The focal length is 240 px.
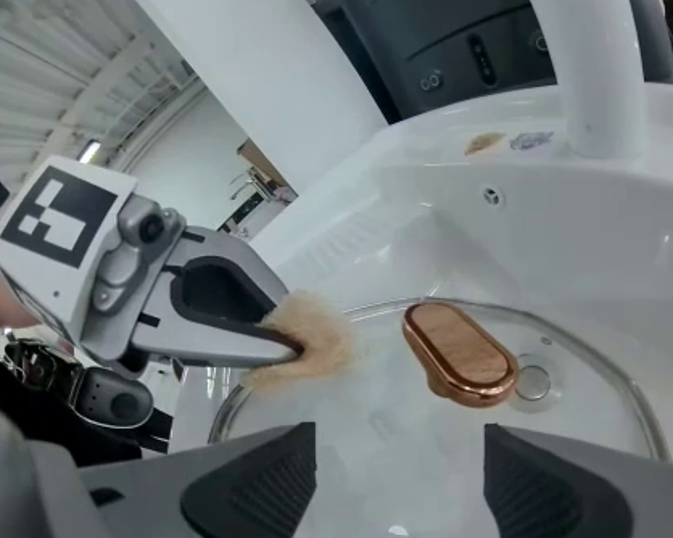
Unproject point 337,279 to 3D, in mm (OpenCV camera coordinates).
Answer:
(1, 13, 308)

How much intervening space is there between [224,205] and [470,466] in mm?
3034

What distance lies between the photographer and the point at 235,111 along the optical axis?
0.544 metres

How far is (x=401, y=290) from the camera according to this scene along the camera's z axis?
0.997 ft

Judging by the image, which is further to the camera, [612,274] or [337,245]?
[337,245]

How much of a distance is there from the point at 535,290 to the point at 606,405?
13.2 cm

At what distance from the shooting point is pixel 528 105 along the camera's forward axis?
17.4 centimetres

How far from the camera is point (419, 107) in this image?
1.557ft

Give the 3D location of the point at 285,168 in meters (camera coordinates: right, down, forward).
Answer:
(-0.133, -0.253, 0.619)

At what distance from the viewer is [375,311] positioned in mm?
288

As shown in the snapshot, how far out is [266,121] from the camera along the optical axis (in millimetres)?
549

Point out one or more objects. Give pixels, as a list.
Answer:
- glass pot lid [409, 459]

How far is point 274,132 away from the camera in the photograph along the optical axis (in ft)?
1.851

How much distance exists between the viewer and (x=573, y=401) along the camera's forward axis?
0.422 feet

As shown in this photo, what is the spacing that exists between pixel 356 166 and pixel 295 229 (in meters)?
0.169

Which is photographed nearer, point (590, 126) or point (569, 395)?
point (590, 126)

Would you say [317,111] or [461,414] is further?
[317,111]

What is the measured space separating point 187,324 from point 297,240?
34.9 cm
